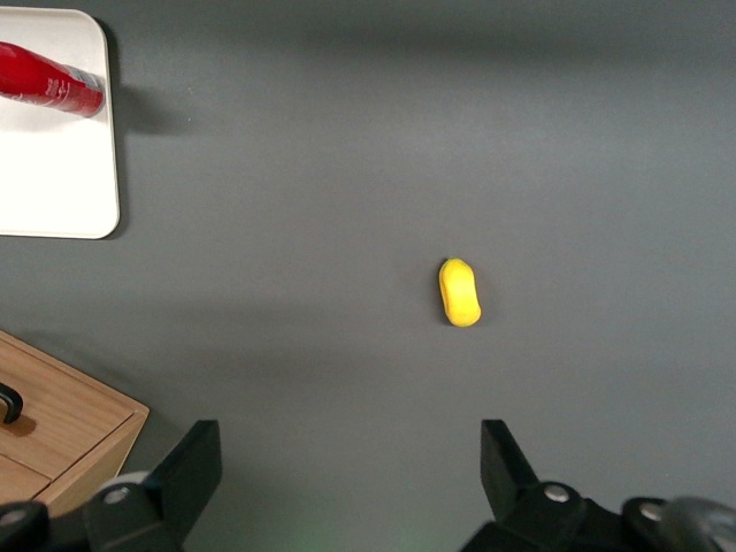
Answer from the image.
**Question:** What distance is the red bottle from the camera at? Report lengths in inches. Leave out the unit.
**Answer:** 16.8

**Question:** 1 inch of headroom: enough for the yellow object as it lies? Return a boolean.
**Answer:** False

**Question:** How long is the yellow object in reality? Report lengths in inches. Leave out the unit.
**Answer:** 3.3

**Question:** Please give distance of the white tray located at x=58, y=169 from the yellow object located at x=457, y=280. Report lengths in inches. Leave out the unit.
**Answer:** 20.4

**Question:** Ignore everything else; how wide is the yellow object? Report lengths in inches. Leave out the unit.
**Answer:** 1.6

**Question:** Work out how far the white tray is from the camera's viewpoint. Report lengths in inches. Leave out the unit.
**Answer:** 21.8

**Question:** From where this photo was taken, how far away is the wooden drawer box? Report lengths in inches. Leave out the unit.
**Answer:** 20.2

